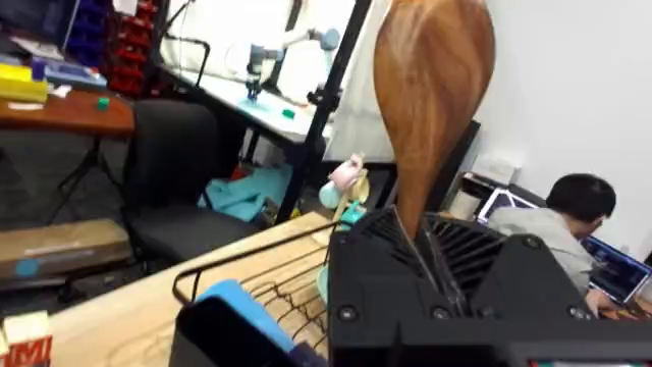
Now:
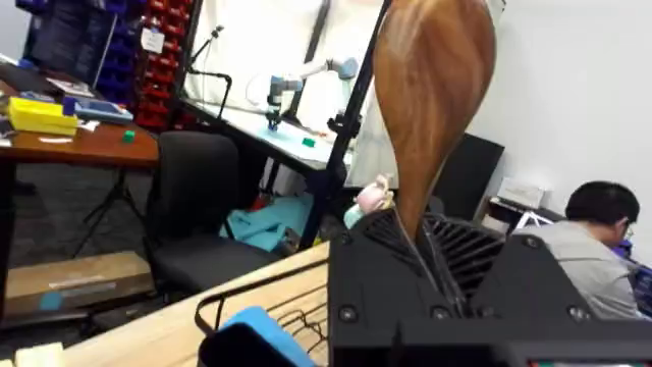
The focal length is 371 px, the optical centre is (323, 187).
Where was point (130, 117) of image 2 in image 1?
[104, 83]
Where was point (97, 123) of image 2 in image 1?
[68, 89]
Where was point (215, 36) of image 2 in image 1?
[192, 1]
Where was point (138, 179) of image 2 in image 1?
[112, 146]
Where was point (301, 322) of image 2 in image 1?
[273, 293]
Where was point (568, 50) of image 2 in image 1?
[547, 29]
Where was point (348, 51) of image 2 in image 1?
[330, 21]
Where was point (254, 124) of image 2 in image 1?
[233, 94]
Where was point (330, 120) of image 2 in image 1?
[310, 94]
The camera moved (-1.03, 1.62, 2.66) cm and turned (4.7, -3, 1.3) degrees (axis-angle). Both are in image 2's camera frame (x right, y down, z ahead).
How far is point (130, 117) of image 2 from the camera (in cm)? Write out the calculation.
Same point in image 1: (104, 83)
Lens distortion: small
Without the rotation = (104, 83) rotated by (-4.7, 3, -1.3) degrees = (131, 122)
Disparity in y = 122 - 117 = 5 px, too small to triangulate
Depth: about 164.5 cm
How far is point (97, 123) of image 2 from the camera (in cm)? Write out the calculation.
Same point in image 1: (68, 89)
Lens distortion: small
Without the rotation = (68, 89) rotated by (-4.7, 3, -1.3) degrees = (98, 129)
Disparity in y = 129 - 123 = 6 px, too small to triangulate
Depth: about 149.9 cm
